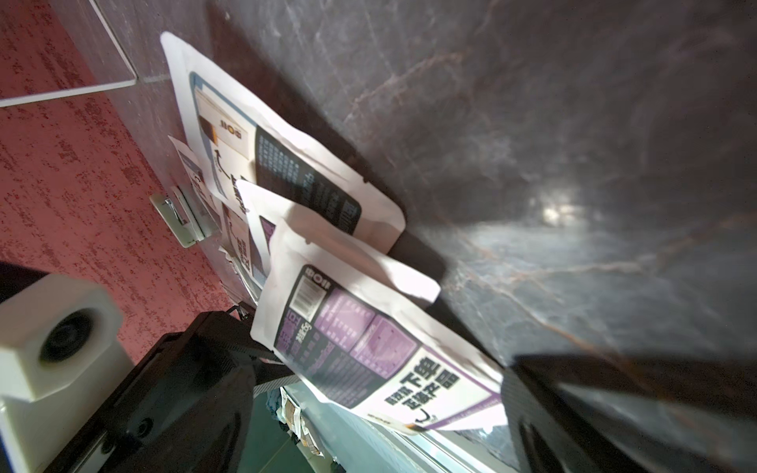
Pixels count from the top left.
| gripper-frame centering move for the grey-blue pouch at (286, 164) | 3.8 cm left; 6.1 cm up |
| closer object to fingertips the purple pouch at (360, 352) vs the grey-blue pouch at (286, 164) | purple pouch |
